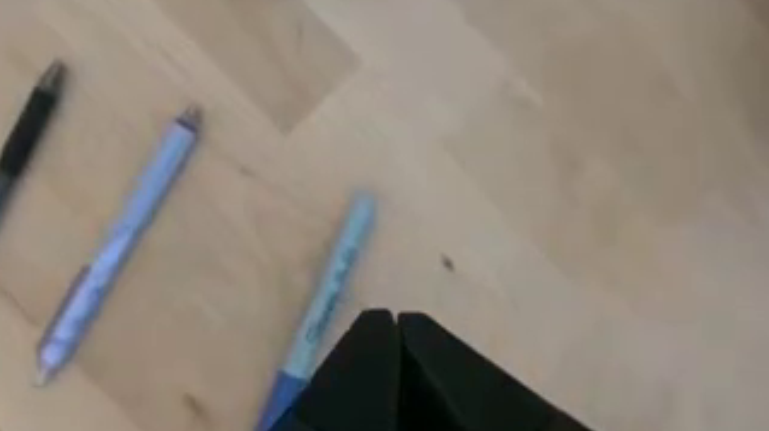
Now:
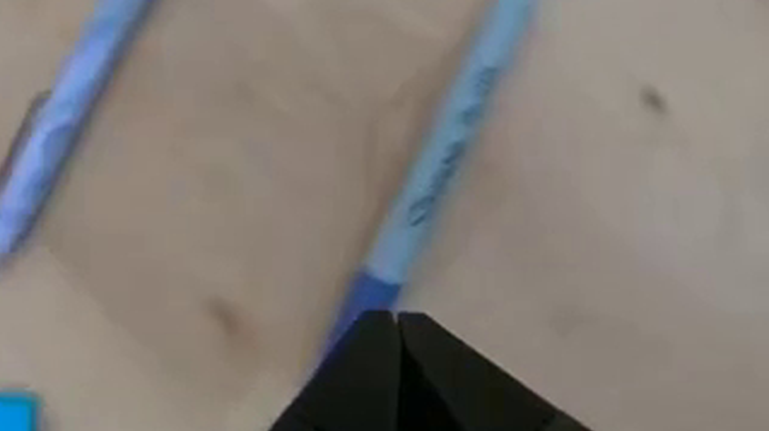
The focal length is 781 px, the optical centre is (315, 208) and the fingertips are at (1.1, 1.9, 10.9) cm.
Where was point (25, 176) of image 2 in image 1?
[71, 317]
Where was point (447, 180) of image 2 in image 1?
[330, 314]
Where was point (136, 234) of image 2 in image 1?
[138, 354]
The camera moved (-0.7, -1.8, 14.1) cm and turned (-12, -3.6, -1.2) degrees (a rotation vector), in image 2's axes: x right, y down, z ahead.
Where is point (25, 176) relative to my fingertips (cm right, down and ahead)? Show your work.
Match in image 1: (71, 317)
Lens distortion: small
Corrected for the turn = (71, 317) rotated by (12, 3.6, 1.2) degrees = (125, 148)
Parallax in x = 125 − 25 = 100 px
Pixels from centre = 125 − 315 = -190 px
Depth = (focal length × move right − pixels from centre × move ahead) ÷ parallax = (781 × (-0.7) − (-190) × 14.1) ÷ 100 = (-546.7 − (-2679)) ÷ 100 = 2132.3 ÷ 100 = 21.3 cm
Right of the camera = (x − centre x) × depth ÷ focal length = (25 − 315) × 21.3 ÷ 781 = -7.9 cm
Down from the camera = (y − centre y) × depth ÷ focal length = (176 − 208) × 21.3 ÷ 781 = -0.9 cm
From the fingertips = (right, down, depth) − fingertips = (-7.9, -0.9, 21.3) − (1.1, 1.9, 10.9) = (-9.0, -2.8, 10.4) cm
If I closed now, would that point be between the fingertips? no
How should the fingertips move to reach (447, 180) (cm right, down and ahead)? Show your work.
Match in image 1: (330, 314)
Lens distortion: small
Corrected for the turn = (330, 314) rotated by (12, 3.6, 1.2) degrees = (379, 151)
Parallax in x = 379 − 447 = -68 px
Pixels from centre = 379 − 315 = 64 px
Depth = (focal length × move right − pixels from centre × move ahead) ÷ parallax = (781 × (-0.7) − 64 × 14.1) ÷ (-68) = (-546.7 − 902.4) ÷ (-68) = -1449.1 ÷ (-68) = 21.3 cm
Right of the camera = (x − centre x) × depth ÷ focal length = (447 − 315) × 21.3 ÷ 781 = 3.6 cm
Down from the camera = (y − centre y) × depth ÷ focal length = (180 − 208) × 21.3 ÷ 781 = -0.8 cm
From the fingertips = (right, down, depth) − fingertips = (3.6, -0.8, 21.3) − (1.1, 1.9, 10.9) = (2.5, -2.7, 10.4) cm
If I closed now, would that point be between the fingertips? no
